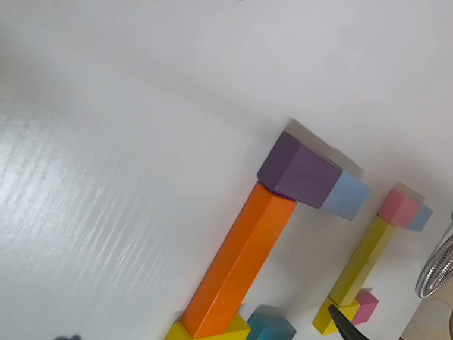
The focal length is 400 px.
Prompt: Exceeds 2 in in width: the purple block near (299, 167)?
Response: no

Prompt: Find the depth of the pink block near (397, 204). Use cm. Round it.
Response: 38 cm

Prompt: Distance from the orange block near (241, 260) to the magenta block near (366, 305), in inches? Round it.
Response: 11 in

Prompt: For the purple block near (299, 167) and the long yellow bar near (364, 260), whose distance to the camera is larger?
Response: the long yellow bar

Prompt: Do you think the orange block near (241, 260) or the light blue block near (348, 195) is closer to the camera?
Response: the orange block

